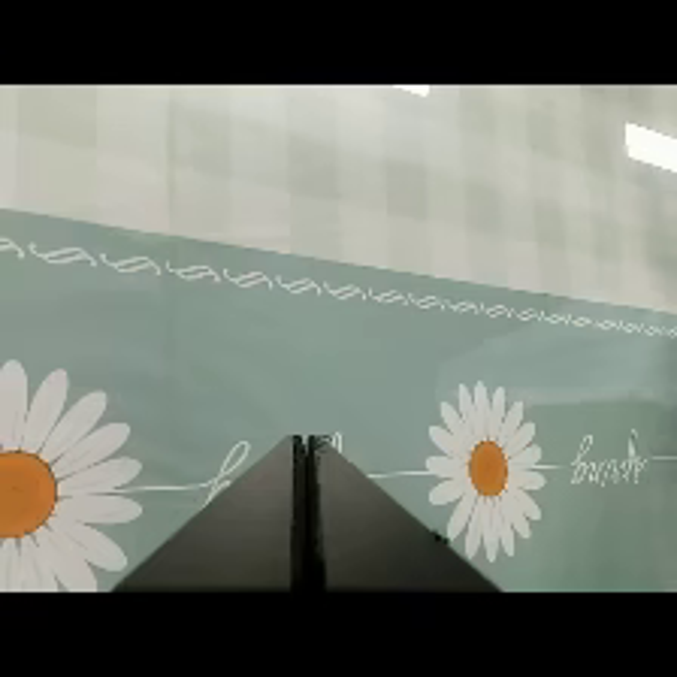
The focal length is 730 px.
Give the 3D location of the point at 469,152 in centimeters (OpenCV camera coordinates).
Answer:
(11.6, -14.8, 54.4)

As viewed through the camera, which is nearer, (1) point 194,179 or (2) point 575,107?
(1) point 194,179

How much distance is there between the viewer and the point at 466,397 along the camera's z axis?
1.654 ft

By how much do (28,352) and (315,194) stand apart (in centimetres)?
20.1

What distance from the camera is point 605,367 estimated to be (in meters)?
0.61

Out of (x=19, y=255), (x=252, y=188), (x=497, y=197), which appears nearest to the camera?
(x=19, y=255)

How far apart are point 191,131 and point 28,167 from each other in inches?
3.74

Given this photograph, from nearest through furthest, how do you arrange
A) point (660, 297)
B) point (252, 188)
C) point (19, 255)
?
1. point (19, 255)
2. point (252, 188)
3. point (660, 297)

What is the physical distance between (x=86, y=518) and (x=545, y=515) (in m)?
0.34

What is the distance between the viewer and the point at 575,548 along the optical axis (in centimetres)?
55.1

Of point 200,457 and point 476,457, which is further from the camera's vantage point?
point 476,457

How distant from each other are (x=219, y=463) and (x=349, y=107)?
25.0cm

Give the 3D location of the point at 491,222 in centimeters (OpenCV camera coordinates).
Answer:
(13.2, -9.7, 54.7)

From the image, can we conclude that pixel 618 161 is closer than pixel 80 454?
No

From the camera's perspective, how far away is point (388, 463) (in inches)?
17.83

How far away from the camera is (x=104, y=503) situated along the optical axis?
13.64 inches

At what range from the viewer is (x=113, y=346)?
1.186ft

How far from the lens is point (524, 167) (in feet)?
1.90

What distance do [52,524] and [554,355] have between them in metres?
0.40

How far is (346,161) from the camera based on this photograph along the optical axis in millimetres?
469

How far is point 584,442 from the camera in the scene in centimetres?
57.8

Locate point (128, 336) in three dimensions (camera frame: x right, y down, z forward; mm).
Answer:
(-95, -7, 367)

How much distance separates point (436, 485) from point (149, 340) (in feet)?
0.71
